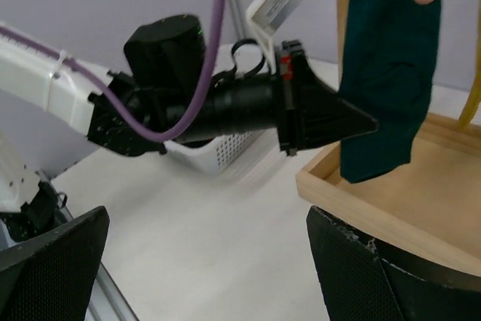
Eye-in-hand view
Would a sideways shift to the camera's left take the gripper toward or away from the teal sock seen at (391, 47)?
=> away from
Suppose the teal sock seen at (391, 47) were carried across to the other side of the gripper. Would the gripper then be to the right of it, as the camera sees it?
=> yes
